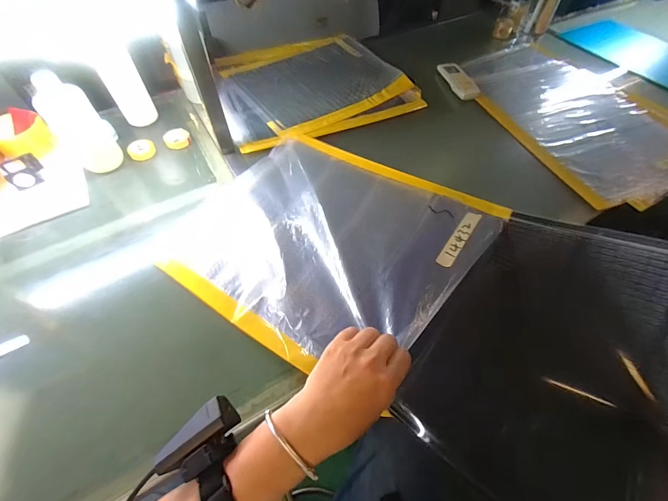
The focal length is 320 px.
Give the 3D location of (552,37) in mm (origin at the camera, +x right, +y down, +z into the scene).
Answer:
(680, -664, 989)

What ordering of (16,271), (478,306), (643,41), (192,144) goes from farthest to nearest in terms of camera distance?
(643,41), (192,144), (16,271), (478,306)

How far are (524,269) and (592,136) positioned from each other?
494mm

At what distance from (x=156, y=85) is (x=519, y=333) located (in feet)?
2.877

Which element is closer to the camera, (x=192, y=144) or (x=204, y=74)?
(x=204, y=74)

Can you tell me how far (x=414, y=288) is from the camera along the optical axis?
40.5 cm

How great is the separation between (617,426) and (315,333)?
324 mm

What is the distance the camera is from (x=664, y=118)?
781 mm

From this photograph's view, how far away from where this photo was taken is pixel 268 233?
550 millimetres

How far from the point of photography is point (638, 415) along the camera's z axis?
312 mm

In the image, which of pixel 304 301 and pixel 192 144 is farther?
pixel 192 144

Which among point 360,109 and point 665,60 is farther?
point 665,60

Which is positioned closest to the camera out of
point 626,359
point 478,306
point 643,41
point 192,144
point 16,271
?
point 626,359

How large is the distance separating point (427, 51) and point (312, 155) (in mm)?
1318

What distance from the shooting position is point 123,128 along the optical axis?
726mm

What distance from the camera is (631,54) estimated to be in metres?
1.078

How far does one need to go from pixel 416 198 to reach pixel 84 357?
53.6 cm

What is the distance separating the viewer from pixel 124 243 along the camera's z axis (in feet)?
1.784

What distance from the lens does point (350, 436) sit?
27.3 centimetres

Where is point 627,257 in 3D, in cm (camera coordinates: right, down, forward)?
(33.9, 0.8, 36.7)

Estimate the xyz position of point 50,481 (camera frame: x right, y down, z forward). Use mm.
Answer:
(-316, 256, 353)

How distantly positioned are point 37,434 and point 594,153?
103.6cm

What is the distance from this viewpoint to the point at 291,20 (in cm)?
175.2
